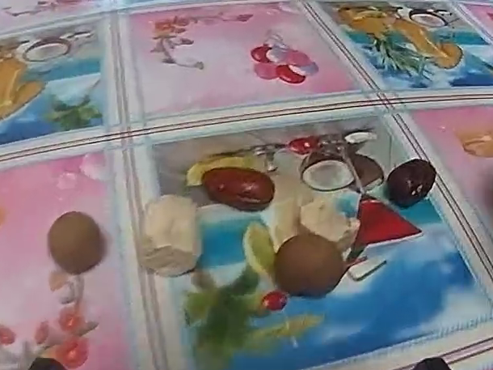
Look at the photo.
Input: Let me know the depth of the brown round fruit at pixel [309, 261]. Answer in centimeters.
Output: 18.3 cm.
Input: Judging by the image, how wide do you think the brown round fruit at pixel [309, 261] is? Answer in centimeters.
Output: 2.7 cm.
